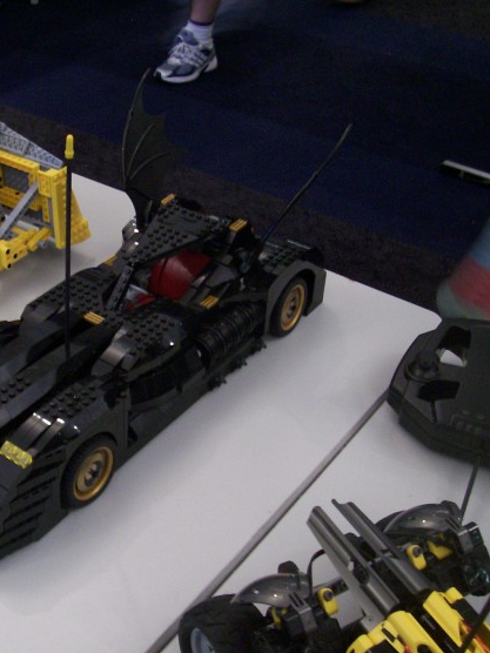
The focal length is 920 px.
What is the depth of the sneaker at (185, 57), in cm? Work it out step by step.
Opposite edges: (191, 33), (161, 81)
Real span parallel to the image plane: about 20.4 cm
Span in pixels = sqrt((191 - 161)^2 + (81 - 33)^2) = 57 px
Depth = focal length * real span / span in pixels = 920 * 20.4 / 57 = 329.3 cm
